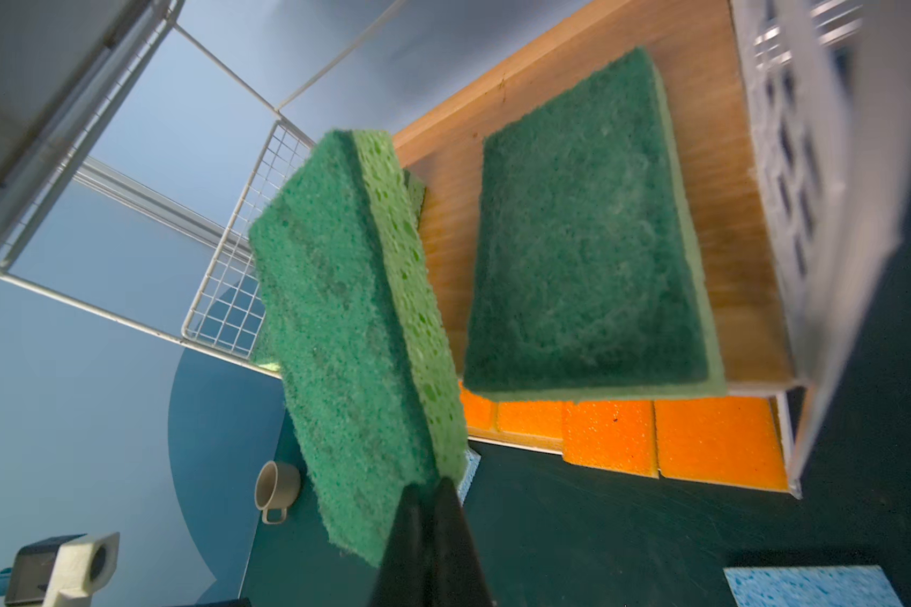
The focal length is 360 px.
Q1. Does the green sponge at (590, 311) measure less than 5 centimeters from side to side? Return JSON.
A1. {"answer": false}

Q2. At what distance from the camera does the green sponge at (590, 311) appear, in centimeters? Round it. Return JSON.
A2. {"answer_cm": 11}

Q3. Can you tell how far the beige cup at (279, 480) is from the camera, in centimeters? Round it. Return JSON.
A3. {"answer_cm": 59}

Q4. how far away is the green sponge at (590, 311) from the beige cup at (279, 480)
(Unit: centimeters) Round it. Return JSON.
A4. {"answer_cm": 61}

